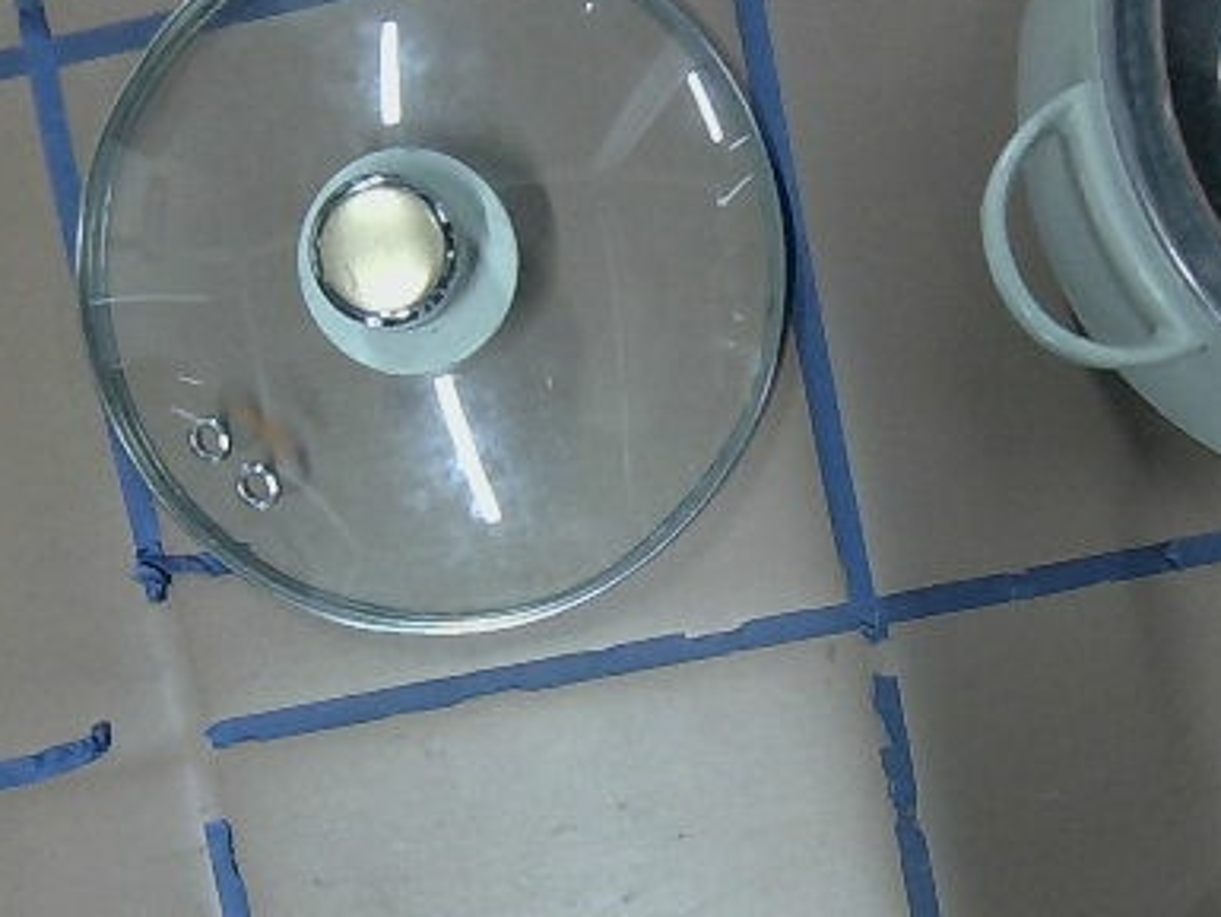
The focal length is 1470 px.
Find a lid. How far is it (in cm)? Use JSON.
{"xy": [436, 239], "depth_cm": 43.7}
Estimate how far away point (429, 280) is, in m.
0.437
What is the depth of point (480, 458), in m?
0.502
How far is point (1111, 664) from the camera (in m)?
0.498
